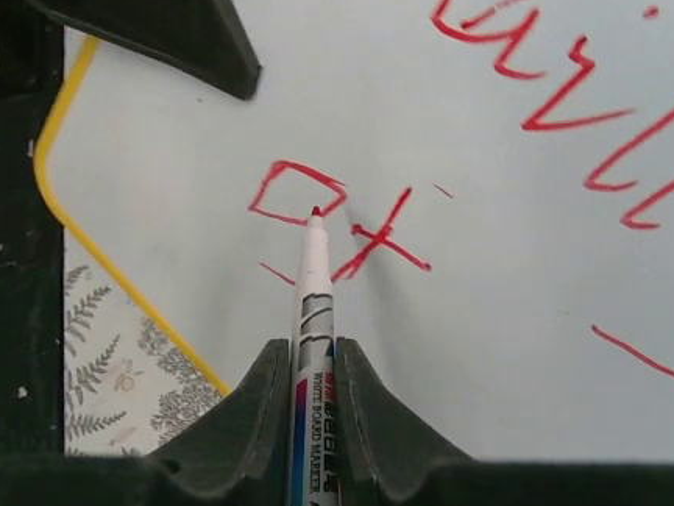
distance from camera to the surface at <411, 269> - 20.7 cm.
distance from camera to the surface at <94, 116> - 24.1 cm.
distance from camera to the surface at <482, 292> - 20.0 cm.
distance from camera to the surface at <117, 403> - 33.6 cm.
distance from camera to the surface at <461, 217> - 19.4 cm.
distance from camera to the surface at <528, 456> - 20.7 cm.
